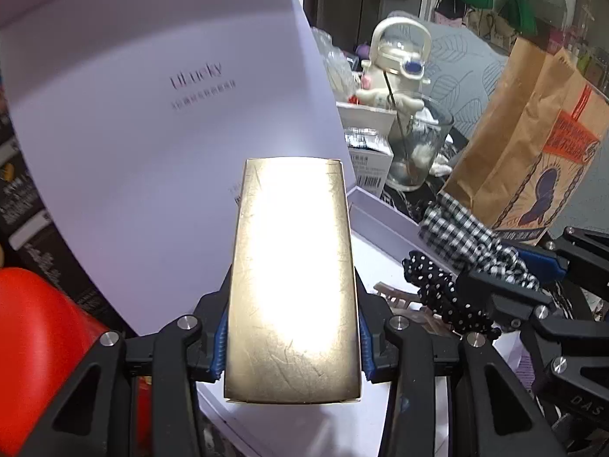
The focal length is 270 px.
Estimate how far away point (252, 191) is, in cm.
11.0
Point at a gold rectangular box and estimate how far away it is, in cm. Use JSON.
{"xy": [292, 349], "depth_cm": 7.7}
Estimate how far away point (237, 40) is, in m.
0.15
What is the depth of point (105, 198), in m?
0.12
